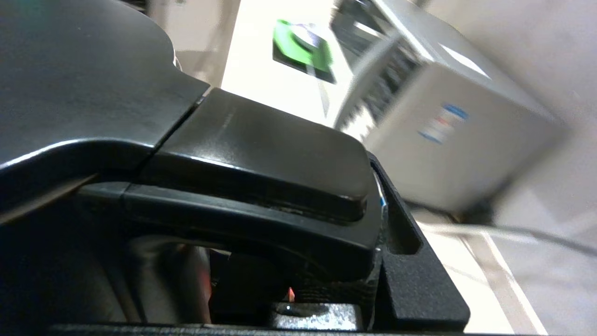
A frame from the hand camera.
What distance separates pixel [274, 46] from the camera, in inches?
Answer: Close to 36.3 inches.
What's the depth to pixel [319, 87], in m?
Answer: The depth is 0.839 meters.
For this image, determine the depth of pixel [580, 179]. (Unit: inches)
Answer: Close to 20.9 inches.
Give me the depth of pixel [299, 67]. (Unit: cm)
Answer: It's roughly 88.9 centimeters from the lens.
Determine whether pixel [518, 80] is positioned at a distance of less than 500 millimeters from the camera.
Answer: no
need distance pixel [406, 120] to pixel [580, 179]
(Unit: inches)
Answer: I get 13.5 inches.
